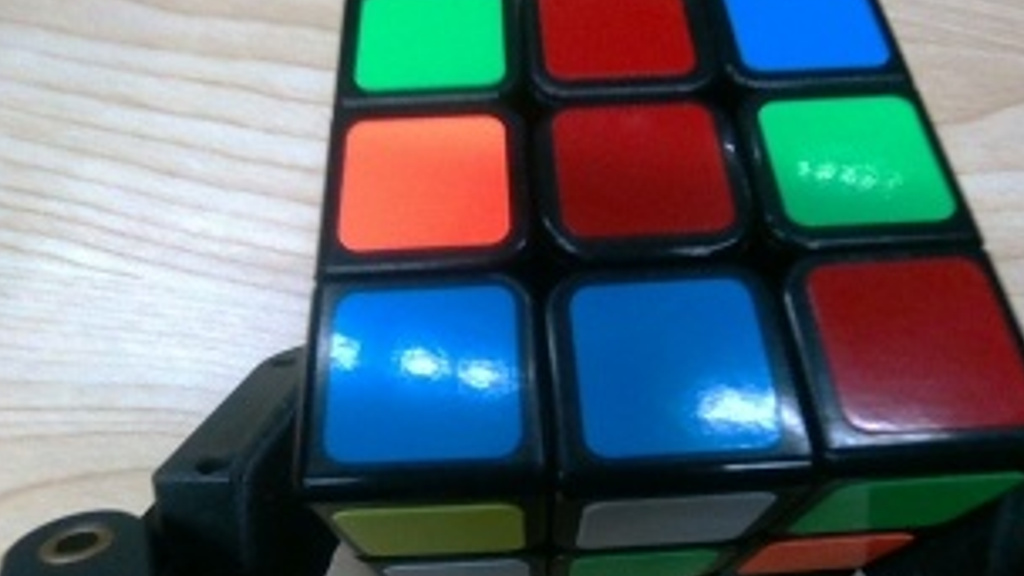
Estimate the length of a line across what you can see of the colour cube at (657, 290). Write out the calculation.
Actual size ≈ 5.2 cm
Edges: (314, 304), (994, 277)
Apparent size = √((994 - 314)² + (304 - 277)²) = 681 px
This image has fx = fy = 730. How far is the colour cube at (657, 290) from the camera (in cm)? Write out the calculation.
Depth = focal length × actual size / apparent size = 730 × 5.2 / 681 = 5.6 cm
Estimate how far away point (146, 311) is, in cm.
12.6
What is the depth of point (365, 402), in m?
0.052
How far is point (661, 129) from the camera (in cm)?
6.3
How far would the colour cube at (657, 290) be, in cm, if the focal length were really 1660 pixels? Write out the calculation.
Depth = focal length × actual size / apparent size = 1660 × 5.2 / 681 = 12.7 cm
